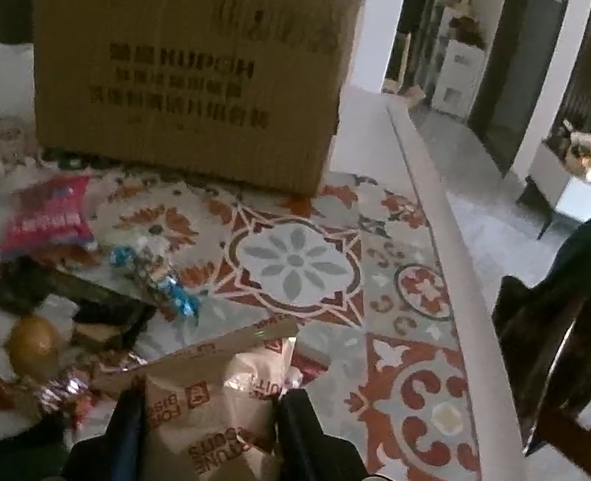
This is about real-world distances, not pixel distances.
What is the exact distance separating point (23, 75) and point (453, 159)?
8.204 ft

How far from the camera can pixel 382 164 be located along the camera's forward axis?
43.5 centimetres

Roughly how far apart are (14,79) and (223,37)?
37.2 cm

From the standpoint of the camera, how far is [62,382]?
0.521ft

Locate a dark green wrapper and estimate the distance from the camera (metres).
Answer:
(15, 465), 0.129 metres

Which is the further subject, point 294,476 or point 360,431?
point 360,431

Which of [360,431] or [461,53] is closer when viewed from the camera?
[360,431]

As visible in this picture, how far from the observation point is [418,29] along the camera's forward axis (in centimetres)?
358.7

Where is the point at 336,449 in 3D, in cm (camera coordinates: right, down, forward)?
(1.0, 4.3, 8.7)

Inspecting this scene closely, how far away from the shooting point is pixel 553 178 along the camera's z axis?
1985 mm

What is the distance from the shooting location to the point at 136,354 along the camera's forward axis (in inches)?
7.72

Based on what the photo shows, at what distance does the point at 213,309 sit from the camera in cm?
23.7

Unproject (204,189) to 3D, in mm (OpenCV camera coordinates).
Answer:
(-67, -38, 330)

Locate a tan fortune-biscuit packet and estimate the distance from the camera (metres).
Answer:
[214,435], 0.091 metres

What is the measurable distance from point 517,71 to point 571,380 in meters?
3.005

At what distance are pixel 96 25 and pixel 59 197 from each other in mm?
125

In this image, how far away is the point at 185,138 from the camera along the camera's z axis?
0.315 metres

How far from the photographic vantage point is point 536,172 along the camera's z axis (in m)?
2.149

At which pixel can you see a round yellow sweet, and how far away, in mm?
(34,339), 172 mm

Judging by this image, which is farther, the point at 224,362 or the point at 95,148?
the point at 95,148
